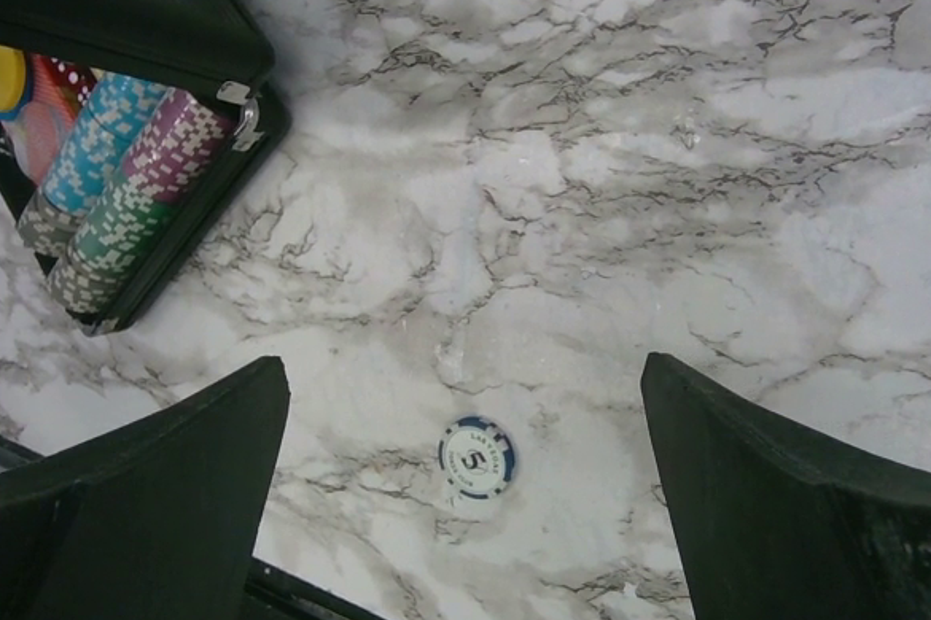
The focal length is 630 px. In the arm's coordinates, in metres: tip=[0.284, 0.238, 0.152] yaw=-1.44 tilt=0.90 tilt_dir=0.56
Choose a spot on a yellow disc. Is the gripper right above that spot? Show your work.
Yellow disc: pixel (5, 93)
Going straight down, the gripper lands at: (623, 309)
Offset right in the picture ≈ -0.382 m
Offset up in the picture ≈ 0.127 m
Picture right, in the arm's axes = (cos(yaw), sin(yaw)) = (cos(-1.44), sin(-1.44)) = (0.130, -0.991)
Picture up, in the arm's axes = (-sin(yaw), cos(yaw)) = (0.991, 0.130)
Move = offset right × picture right + offset up × picture up = -0.382 × (0.130, -0.991) + 0.127 × (0.991, 0.130) = (0.076, 0.395) m
Goal = tip + move = (0.284, 0.238) + (0.076, 0.395) = (0.360, 0.633) m
Length of the move = √(0.076² + 0.395²) = 0.402 m
Lined up (within 0.02 m)? 0.402 ≥ 0.02, so no
